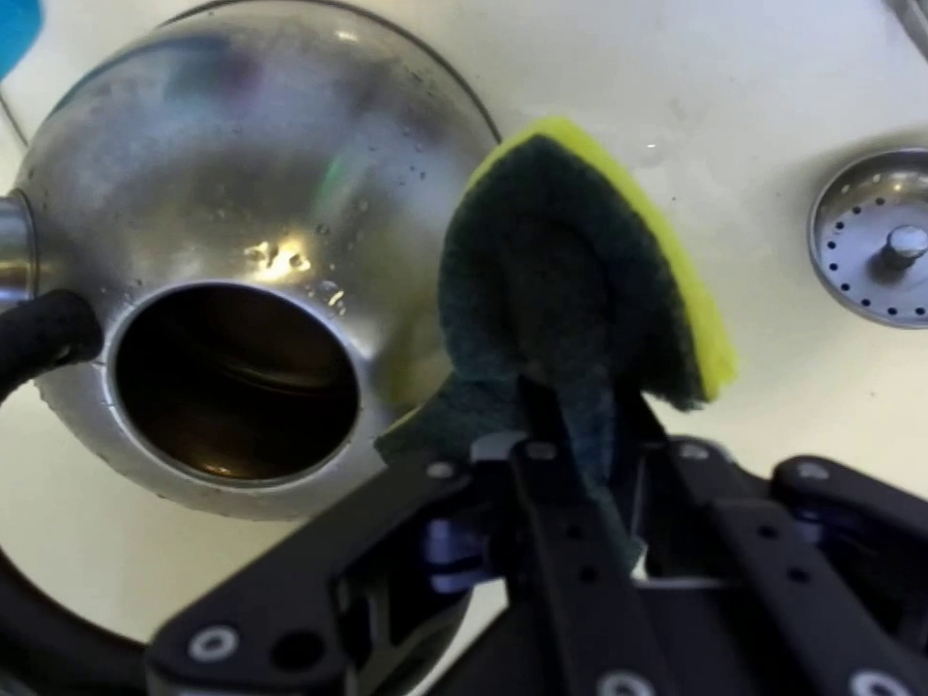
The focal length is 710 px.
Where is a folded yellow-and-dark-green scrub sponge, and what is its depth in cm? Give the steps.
Pixel: (536, 281)
Edge pixels: (439, 273), (716, 395)
Span in the image = sqrt((716 - 439)^2 + (395 - 273)^2) = 303 px
Real span: about 6.0 cm
Depth = focal length * real span / span in the image = 710 * 6.0 / 303 = 14.1 cm
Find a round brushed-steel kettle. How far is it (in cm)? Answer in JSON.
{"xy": [246, 221], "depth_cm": 19.5}
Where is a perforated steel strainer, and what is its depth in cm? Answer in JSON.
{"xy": [903, 241], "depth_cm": 29.2}
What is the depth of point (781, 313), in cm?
34.3
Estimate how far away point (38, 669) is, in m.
0.119
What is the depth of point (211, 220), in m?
0.194
